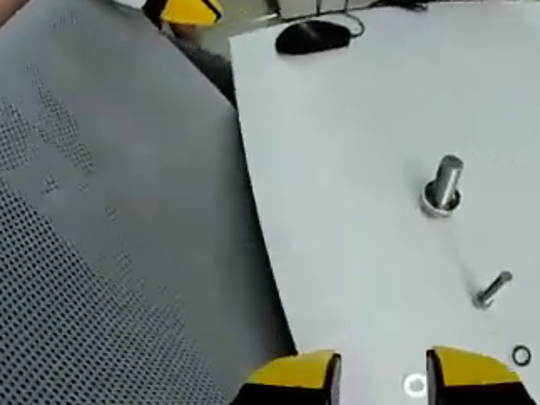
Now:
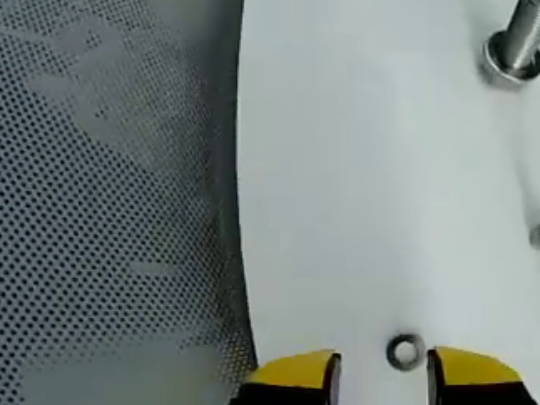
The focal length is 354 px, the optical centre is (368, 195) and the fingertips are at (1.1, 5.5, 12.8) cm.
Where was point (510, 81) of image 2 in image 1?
[441, 213]
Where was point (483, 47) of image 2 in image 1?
[421, 194]
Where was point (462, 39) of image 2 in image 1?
[402, 185]
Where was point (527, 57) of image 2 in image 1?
[449, 196]
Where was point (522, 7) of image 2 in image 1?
[442, 169]
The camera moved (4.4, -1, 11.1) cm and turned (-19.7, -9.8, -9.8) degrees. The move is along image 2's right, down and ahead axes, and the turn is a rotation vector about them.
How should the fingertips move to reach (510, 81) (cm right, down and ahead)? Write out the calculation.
Match in image 1: (441, 213)
Lens distortion: too large to triangulate
Depth by eye ≈ 17.9 cm
Right of the camera ≈ 8.0 cm
Down from the camera ≈ -6.4 cm
Offset = (right, down, depth) - fingertips = (8.0, -6.4, 17.9) - (1.1, 5.5, 12.8) = (6.9, -11.9, 5.1) cm
Between the fingers? no
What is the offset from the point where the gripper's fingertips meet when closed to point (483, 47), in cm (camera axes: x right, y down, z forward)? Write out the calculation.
Match in image 1: (421, 194)
Lens distortion: too large to triangulate
Depth by eye ≈ 18.2 cm
Right of the camera ≈ 6.6 cm
Down from the camera ≈ -8.5 cm
Offset = (right, down, depth) - fingertips = (6.6, -8.5, 18.2) - (1.1, 5.5, 12.8) = (5.5, -14.0, 5.4) cm
Between the fingers? no
